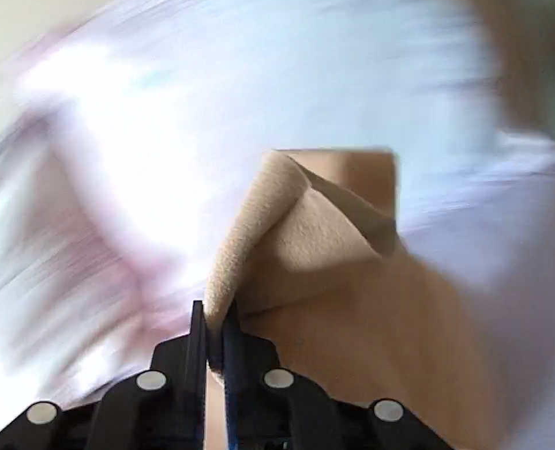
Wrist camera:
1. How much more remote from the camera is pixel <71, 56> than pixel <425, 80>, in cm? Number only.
5.6
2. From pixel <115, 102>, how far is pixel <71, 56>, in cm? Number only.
8.8
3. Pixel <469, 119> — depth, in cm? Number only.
28.1
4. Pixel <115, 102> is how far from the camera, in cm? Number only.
33.7
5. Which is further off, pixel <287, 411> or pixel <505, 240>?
pixel <505, 240>
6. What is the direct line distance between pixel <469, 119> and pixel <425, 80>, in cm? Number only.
5.6
